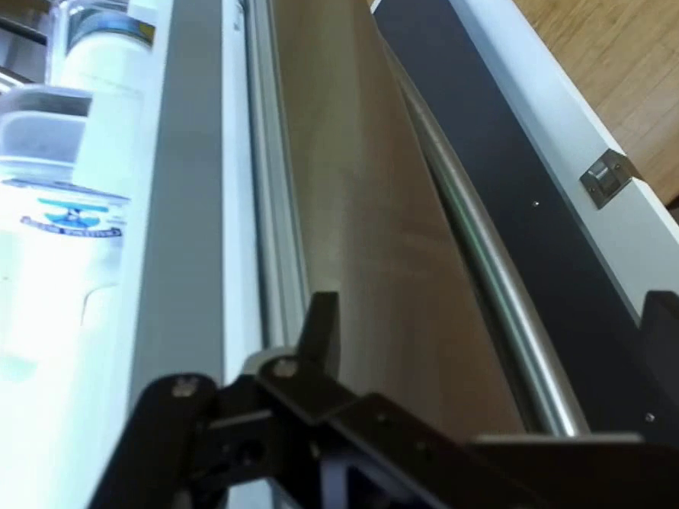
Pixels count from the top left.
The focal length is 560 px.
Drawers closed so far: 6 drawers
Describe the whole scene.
A dark gripper reaches in from the bottom of the view, over a brushed metal front with a long round metal handle. Brightly lit containers sit on the left, and a white-edged dark panel runs along the right. A wooden surface shows in the upper right corner.

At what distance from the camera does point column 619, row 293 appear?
24.6 inches

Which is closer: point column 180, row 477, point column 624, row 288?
point column 180, row 477

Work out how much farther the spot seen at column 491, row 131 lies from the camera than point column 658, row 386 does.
13.1 inches

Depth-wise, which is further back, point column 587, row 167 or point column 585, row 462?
point column 587, row 167

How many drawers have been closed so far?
6 drawers

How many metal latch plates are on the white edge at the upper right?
There is one metal latch plate on the white edge.

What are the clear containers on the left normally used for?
They are normally used for storing things and keeping them covered.

